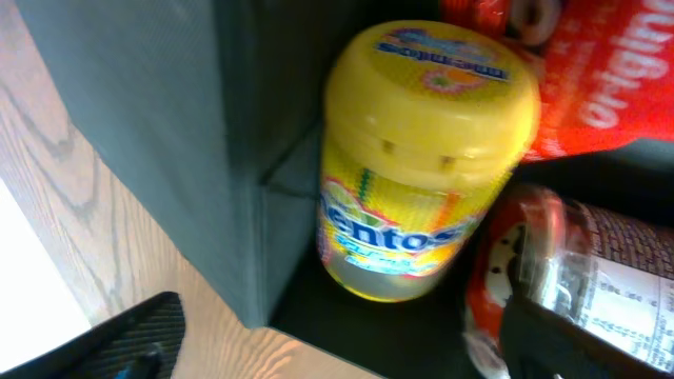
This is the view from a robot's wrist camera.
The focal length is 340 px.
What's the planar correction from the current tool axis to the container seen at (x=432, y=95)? Right: 0.8 in, up: 2.3 in.
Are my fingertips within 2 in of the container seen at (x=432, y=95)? No.
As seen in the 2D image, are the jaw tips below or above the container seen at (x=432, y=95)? Below.
